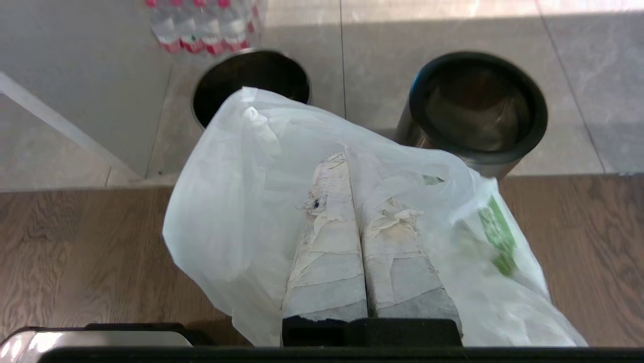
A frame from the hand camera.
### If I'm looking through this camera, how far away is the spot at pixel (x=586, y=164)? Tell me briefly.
80.1 cm.

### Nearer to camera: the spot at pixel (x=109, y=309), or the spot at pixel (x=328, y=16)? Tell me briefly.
The spot at pixel (x=109, y=309), it seems.

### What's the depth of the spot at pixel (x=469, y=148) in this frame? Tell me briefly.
Looks like 47.7 cm.

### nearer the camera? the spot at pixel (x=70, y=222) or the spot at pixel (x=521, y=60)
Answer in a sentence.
The spot at pixel (x=70, y=222) sits closer.

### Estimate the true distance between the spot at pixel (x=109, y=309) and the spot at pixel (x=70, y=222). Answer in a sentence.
I'd say 25.4 cm.

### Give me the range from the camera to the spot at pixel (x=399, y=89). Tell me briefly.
Maybe 91.4 cm.

